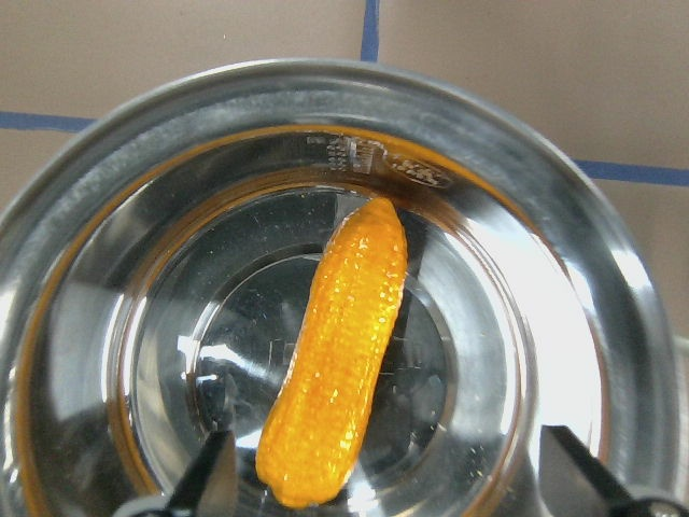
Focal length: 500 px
Depth estimate for the point at x=441, y=240, please. Use a full sentence.
As far as I can tell, the point at x=441, y=240 is 25.1 centimeters from the camera.
What's the camera depth reading for the point at x=204, y=57? Use a full sentence.
The photo places the point at x=204, y=57 at a depth of 32.1 centimeters.
What's the z-distance of the point at x=11, y=54 from the camera? Use a full sentence.
Seen from the camera, the point at x=11, y=54 lies at a depth of 32.0 centimeters.
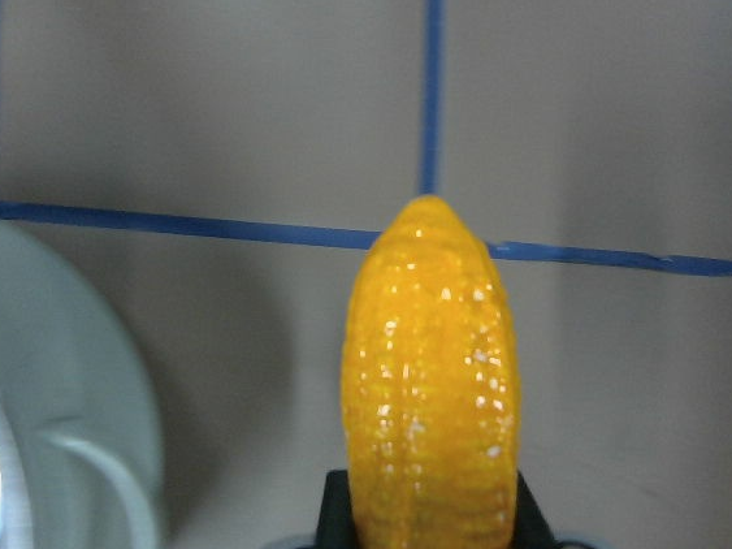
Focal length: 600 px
Depth estimate for the point at x=14, y=107, please. Use a full sentence.
As far as I can tell, the point at x=14, y=107 is 32.0 centimeters from the camera.
What's the camera depth reading for the point at x=728, y=493? Use a full sentence.
The photo places the point at x=728, y=493 at a depth of 30.1 centimeters.
What's the z-distance of the point at x=363, y=410 from the camera? Use a full sentence.
Seen from the camera, the point at x=363, y=410 lies at a depth of 14.9 centimeters.
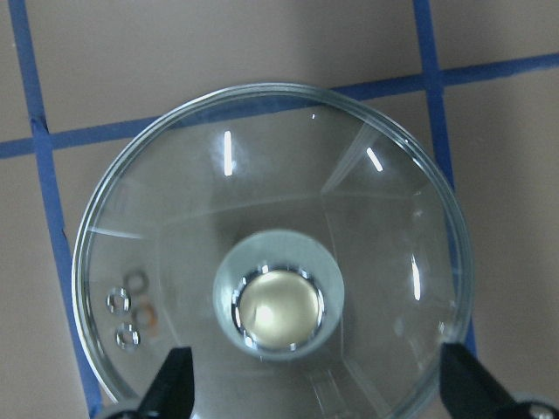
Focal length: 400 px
Depth estimate for the point at x=302, y=238, please. Use a full sentence.
As far as I can tell, the point at x=302, y=238 is 21.5 centimeters from the camera.
What's the camera depth reading for the point at x=303, y=127? Use a full sentence.
The photo places the point at x=303, y=127 at a depth of 24.8 centimeters.
What's the z-distance of the point at x=314, y=369 from the camera? Use a full sentence.
Seen from the camera, the point at x=314, y=369 lies at a depth of 25.6 centimeters.
